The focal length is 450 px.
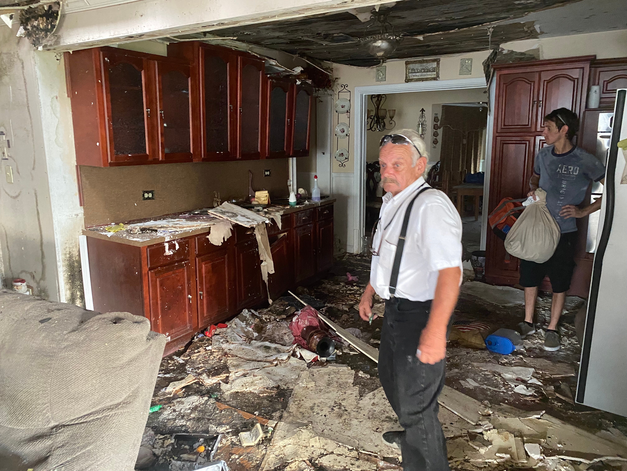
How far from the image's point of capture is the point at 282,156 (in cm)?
475

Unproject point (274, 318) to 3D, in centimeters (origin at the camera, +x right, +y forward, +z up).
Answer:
(-34, 383, -71)

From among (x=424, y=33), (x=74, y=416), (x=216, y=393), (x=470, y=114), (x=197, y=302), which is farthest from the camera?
(x=470, y=114)

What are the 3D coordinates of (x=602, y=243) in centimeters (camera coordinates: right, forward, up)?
(150, 232, -4)

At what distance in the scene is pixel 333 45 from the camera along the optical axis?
4.52m

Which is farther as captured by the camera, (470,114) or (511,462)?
(470,114)

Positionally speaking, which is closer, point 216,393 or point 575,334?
point 216,393

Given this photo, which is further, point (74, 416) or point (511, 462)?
point (511, 462)

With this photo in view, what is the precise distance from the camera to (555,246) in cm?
327

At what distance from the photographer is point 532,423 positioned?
2.43m

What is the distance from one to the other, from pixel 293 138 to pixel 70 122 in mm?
2314

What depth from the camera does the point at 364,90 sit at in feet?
18.3

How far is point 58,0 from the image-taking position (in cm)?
254

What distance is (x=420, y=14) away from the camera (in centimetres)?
346

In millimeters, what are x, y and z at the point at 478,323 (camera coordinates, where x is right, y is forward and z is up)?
(1309, 3553, -698)

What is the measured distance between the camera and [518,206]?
152 inches

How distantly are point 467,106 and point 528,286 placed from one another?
6467 mm

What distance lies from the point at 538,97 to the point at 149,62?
3419 mm

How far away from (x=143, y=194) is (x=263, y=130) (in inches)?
54.0

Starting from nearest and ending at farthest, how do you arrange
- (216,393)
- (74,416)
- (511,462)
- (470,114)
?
(74,416) → (511,462) → (216,393) → (470,114)

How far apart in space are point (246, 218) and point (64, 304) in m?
1.95

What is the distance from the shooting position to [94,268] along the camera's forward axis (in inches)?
127

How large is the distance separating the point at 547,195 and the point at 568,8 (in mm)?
1395
